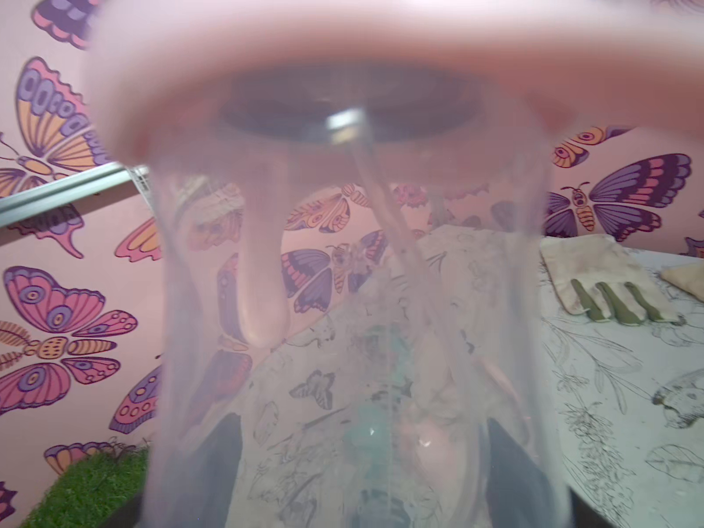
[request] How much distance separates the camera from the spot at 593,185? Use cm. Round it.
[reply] around 58 cm
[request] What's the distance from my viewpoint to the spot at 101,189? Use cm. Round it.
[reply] around 44 cm
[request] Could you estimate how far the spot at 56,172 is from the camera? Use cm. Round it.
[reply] around 45 cm
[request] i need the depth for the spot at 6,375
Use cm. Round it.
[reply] around 44 cm
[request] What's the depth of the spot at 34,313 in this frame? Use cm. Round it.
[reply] around 44 cm
